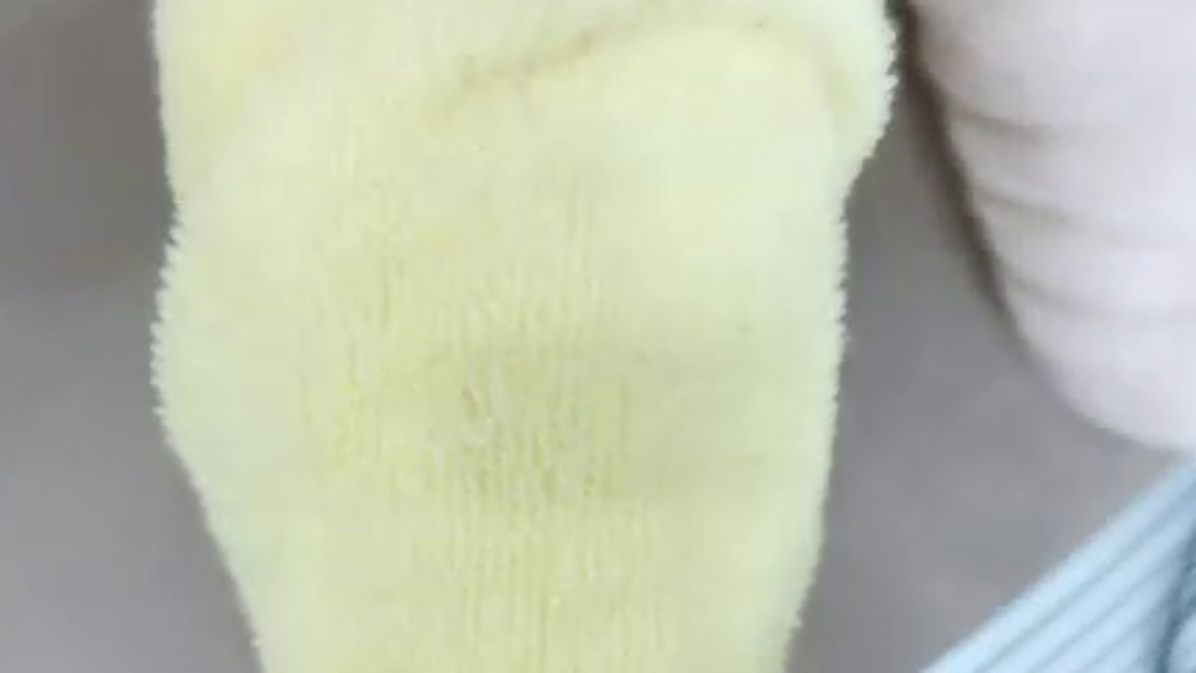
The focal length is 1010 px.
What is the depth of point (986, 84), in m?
0.145
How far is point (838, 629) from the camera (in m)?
0.251
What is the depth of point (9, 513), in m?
0.207
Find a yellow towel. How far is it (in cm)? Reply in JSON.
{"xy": [527, 120], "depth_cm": 7.9}
